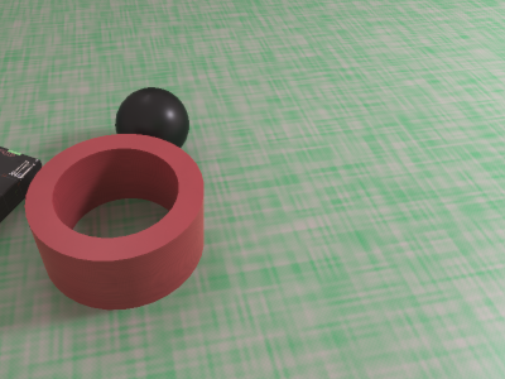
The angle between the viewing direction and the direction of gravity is 45°.
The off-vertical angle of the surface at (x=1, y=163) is 90°.
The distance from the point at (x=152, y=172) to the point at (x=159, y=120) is 0.04m.
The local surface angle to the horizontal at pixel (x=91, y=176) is 90°.
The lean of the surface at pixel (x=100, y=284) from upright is 0°.
